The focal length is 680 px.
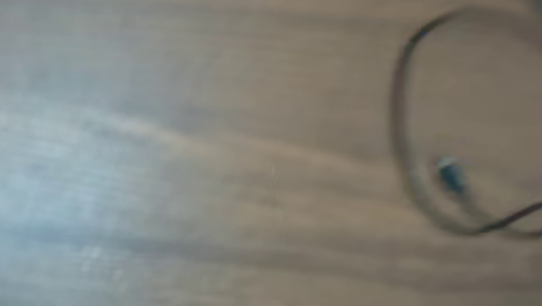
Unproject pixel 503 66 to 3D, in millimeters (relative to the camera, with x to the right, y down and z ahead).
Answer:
(177, -66, 583)

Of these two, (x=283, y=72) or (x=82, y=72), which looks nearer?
(x=82, y=72)

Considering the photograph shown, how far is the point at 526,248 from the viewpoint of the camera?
0.572 meters

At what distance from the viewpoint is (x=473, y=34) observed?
0.569 metres

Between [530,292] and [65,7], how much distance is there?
413 millimetres

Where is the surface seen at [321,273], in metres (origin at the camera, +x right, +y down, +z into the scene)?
(0.032, 0.082, 0.469)

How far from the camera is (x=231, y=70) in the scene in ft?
1.483

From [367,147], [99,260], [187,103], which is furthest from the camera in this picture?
[367,147]

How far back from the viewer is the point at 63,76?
391 millimetres

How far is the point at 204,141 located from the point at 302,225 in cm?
9.0

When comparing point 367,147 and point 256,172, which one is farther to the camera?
point 367,147

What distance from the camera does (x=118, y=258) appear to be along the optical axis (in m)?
0.394

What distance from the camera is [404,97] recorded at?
526mm

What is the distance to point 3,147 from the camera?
0.366 metres

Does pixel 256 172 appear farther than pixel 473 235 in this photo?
No

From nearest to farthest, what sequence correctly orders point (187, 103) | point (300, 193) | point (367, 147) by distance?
point (187, 103) < point (300, 193) < point (367, 147)

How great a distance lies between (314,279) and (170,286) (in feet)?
0.345

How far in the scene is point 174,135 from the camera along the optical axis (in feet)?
1.391

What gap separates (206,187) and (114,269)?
0.080m

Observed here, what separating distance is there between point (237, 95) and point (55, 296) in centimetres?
17.5

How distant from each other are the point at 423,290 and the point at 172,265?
0.198m

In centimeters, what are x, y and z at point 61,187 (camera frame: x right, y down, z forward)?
(-12.1, 2.0, 38.1)

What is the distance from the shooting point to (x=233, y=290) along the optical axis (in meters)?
0.432
